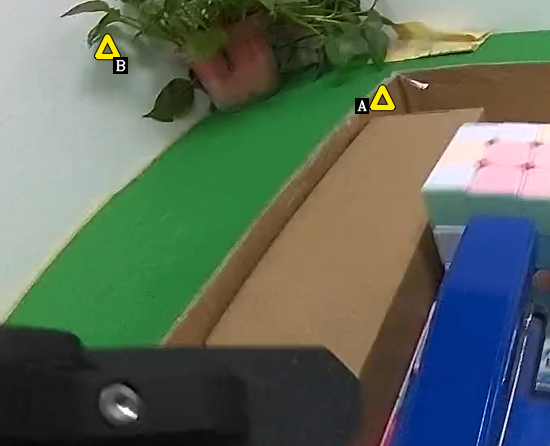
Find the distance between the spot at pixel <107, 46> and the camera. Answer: About 76 centimetres
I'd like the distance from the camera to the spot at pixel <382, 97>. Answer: About 34 centimetres
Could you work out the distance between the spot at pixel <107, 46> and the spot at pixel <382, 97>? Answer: About 59 centimetres
